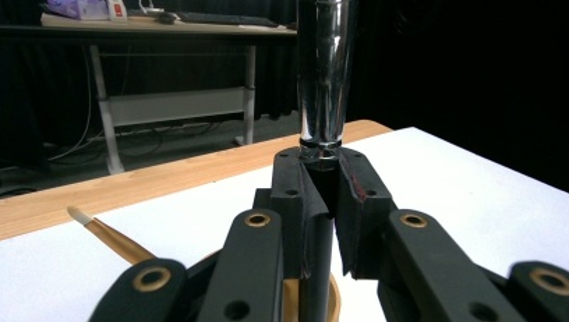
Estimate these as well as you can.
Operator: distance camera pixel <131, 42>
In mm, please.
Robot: 892mm
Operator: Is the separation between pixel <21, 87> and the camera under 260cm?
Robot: Yes
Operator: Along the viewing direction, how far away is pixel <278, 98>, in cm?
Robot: 226.3cm
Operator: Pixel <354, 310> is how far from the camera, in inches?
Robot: 8.7in
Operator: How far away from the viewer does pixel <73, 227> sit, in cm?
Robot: 26.5cm
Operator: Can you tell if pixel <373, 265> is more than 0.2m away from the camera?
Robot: No
